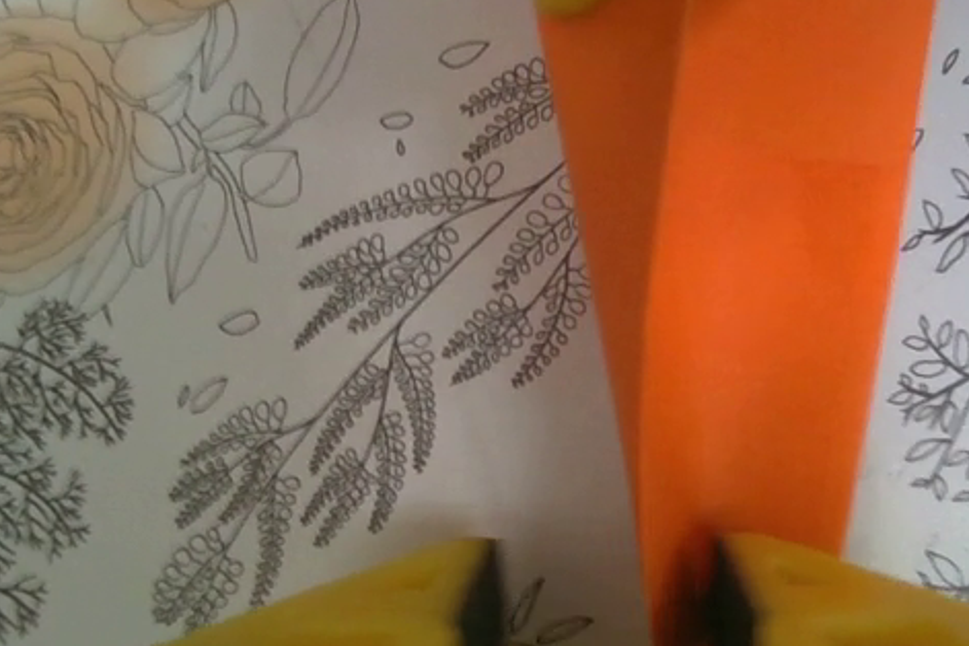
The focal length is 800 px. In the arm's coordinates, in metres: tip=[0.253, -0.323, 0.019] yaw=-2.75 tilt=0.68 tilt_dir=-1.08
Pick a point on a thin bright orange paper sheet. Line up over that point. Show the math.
Thin bright orange paper sheet: pixel (739, 122)
Spot straight below the gripper: (611, 568)
Gap right in the image ≈ 0.017 m
Gap up in the image ≈ 0.054 m
Image right, in the arm's axes = (cos(yaw), sin(yaw)) = (cos(-2.75), sin(-2.75)) = (-0.924, -0.382)
Image up, in the arm's axes = (-sin(yaw), cos(yaw)) = (0.382, -0.924)
Move = gap right · image right + gap up · image up = 0.017 · (-0.924, -0.382) + 0.054 · (0.382, -0.924) = (0.005, -0.056) m
Goal = tip + move = (0.253, -0.323) + (0.005, -0.056) = (0.258, -0.379) m
Distance to move = √(0.005² + (-0.056)²) = 0.056 m
Already lined up (within 0.02 m)? 0.056 ≥ 0.02, so no
